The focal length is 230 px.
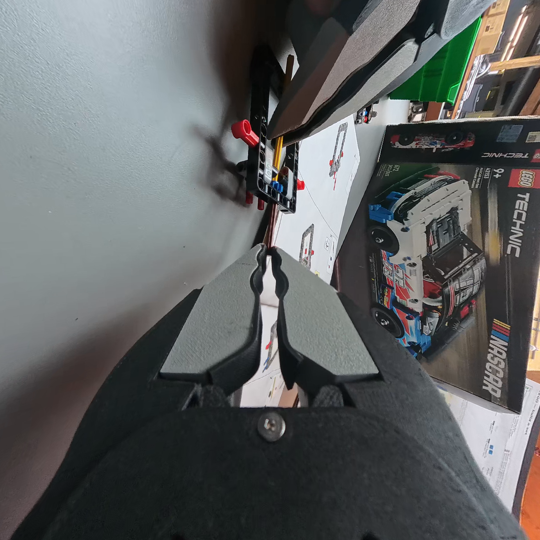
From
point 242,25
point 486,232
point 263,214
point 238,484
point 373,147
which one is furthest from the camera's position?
point 373,147

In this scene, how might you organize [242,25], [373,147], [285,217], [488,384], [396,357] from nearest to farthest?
[396,357], [242,25], [285,217], [488,384], [373,147]

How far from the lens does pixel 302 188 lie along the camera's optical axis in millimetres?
187

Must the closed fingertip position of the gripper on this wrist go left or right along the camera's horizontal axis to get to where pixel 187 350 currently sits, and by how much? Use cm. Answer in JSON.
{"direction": "left", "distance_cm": 2.5}

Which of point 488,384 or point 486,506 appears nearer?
point 486,506

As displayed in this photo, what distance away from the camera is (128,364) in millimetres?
66

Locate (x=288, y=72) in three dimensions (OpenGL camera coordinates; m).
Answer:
(0.012, 0.131, -0.150)

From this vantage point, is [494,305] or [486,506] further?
[494,305]

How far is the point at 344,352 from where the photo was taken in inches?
2.78

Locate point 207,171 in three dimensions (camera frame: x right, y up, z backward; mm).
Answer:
(-37, 57, -132)

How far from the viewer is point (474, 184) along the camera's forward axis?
390 mm

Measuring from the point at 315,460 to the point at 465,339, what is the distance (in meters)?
0.365

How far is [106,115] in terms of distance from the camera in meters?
0.087

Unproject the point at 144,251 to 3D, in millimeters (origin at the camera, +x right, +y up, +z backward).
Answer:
(-63, 9, -113)

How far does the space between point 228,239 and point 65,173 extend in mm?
92

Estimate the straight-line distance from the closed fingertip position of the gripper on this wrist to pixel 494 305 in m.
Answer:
0.348

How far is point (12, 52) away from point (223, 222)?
0.339 feet

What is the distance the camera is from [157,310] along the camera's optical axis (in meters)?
0.128

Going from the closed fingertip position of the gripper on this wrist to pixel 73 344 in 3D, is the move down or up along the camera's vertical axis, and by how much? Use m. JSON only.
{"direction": "down", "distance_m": 0.046}

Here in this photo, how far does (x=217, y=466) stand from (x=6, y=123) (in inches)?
4.31

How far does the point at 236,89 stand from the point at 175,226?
0.293 feet

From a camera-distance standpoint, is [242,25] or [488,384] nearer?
[242,25]

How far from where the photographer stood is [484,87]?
14.913 feet

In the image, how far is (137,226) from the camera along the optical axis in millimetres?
107

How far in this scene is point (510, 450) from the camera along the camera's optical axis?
0.457m

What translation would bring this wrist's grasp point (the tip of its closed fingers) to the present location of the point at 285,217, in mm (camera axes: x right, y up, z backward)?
(15, 35, -60)
